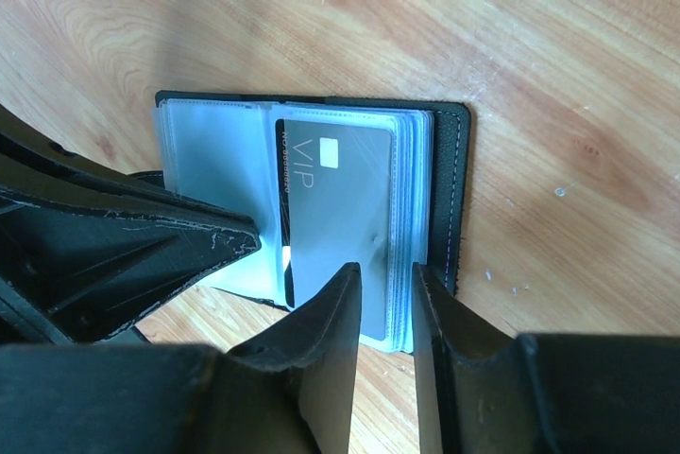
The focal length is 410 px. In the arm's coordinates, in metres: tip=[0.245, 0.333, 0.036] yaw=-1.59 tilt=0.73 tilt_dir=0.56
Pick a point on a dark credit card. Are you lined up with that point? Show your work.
Dark credit card: at (334, 213)
Going straight down, the gripper lands at: (377, 267)
Gap right in the image ≈ -0.019 m
Gap up in the image ≈ 0.019 m
Image right, in the arm's axes = (cos(yaw), sin(yaw)) = (cos(-1.59), sin(-1.59)) = (-0.019, -1.000)
Image up, in the arm's axes = (-sin(yaw), cos(yaw)) = (1.000, -0.019)
Move = gap right · image right + gap up · image up = -0.019 · (-0.019, -1.000) + 0.019 · (1.000, -0.019) = (0.019, 0.019) m
Target = tip + move = (0.245, 0.333) + (0.019, 0.019) = (0.264, 0.352) m
Distance to move = √(0.019² + 0.019²) = 0.027 m
Lined up (within 0.02 m)? 0.027 ≥ 0.02, so no
